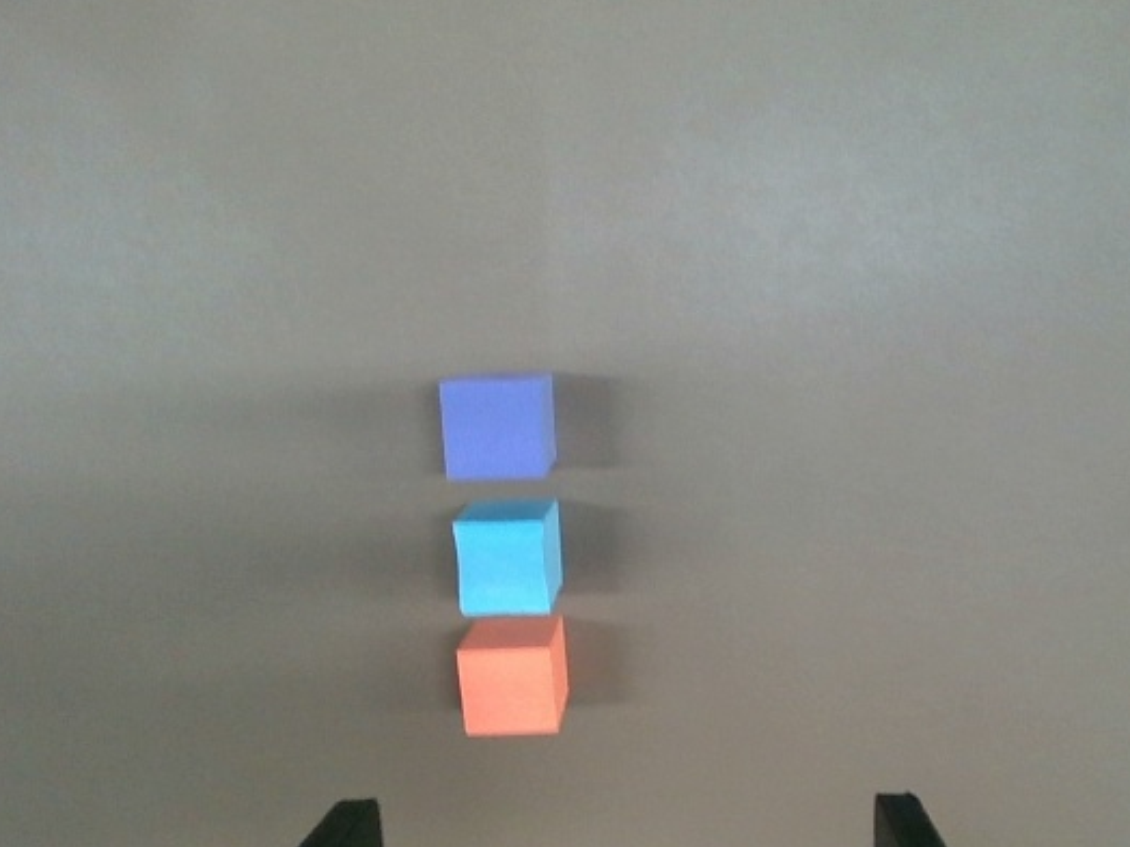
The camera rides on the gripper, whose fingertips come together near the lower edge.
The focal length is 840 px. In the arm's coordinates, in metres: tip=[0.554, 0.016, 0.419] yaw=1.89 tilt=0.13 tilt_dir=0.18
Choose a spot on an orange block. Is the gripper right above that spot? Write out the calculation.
Orange block: pixel (514, 669)
Spot straight below the gripper: (672, 446)
Gap right in the picture ≈ -0.105 m
Gap up in the picture ≈ -0.137 m
Picture right, in the arm's axes = (cos(yaw), sin(yaw)) = (cos(1.89), sin(1.89)) = (-0.314, 0.949)
Picture up, in the arm's axes = (-sin(yaw), cos(yaw)) = (-0.949, -0.314)
Move = gap right * picture right + gap up * picture up = -0.105 * (-0.314, 0.949) + (-0.137) * (-0.949, -0.314) = (0.163, -0.057) m
Goal = tip + move = (0.554, 0.016) + (0.163, -0.057) = (0.717, -0.041) m
Length of the move = sqrt(0.163^2 + (-0.057)^2) = 0.173 m
Lined up (within 0.02 m)? 0.173 >= 0.02, so no
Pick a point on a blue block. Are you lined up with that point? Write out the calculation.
Blue block: pixel (503, 539)
Spot straight below the gripper: (672, 446)
Gap right in the picture ≈ -0.105 m
Gap up in the picture ≈ -0.048 m
Picture right, in the arm's axes = (cos(yaw), sin(yaw)) = (cos(1.89), sin(1.89)) = (-0.314, 0.949)
Picture up, in the arm's axes = (-sin(yaw), cos(yaw)) = (-0.949, -0.314)
Move = gap right * picture right + gap up * picture up = -0.105 * (-0.314, 0.949) + (-0.048) * (-0.949, -0.314) = (0.079, -0.085) m
Goal = tip + move = (0.554, 0.016) + (0.079, -0.085) = (0.633, -0.069) m
Length of the move = sqrt(0.079^2 + (-0.085)^2) = 0.116 m
Lined up (within 0.02 m)? 0.116 >= 0.02, so no
